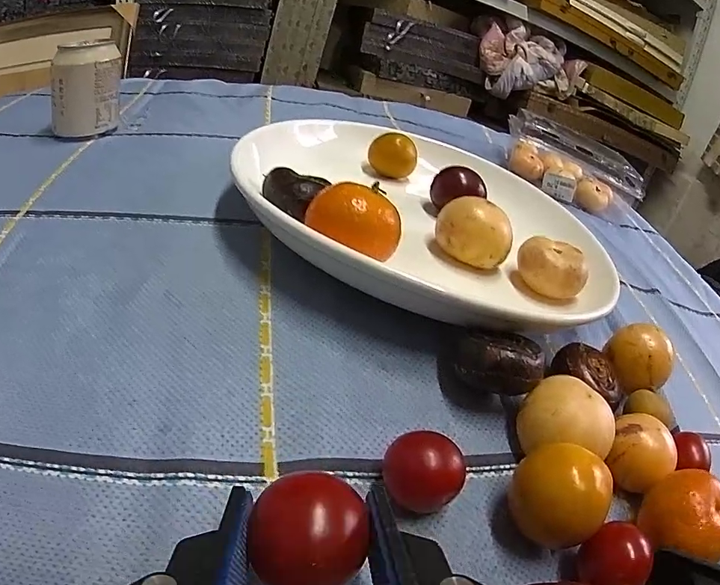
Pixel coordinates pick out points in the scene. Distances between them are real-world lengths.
Going straight from the spot at x=158, y=233 to the spot at x=670, y=218 covers 189.1 cm.
The spot at x=203, y=265 has a depth from the camera of 22.5 cm.
Looking at the spot at x=34, y=256 and the spot at x=577, y=166, the camera sits closer to the spot at x=34, y=256.
Compared with the spot at x=141, y=467, the spot at x=158, y=233 is farther from the lens by 11.1 cm.
The range from the camera to the spot at x=670, y=218 is 152.7 cm.
